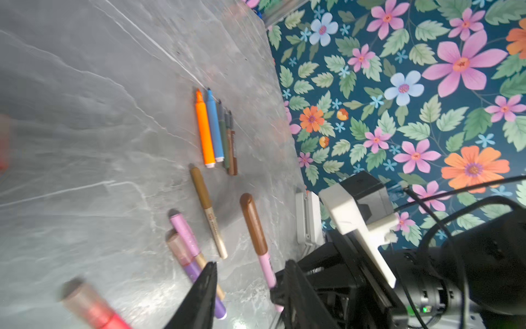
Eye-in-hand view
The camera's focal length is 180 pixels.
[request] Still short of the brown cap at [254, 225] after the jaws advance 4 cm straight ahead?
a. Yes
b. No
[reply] a
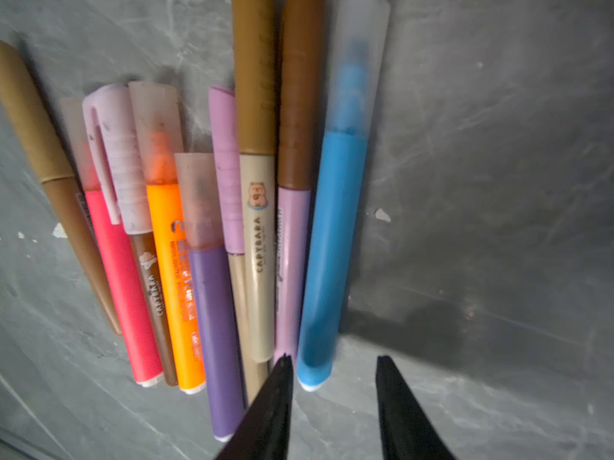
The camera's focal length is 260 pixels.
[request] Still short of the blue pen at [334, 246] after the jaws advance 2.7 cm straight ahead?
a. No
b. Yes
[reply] a
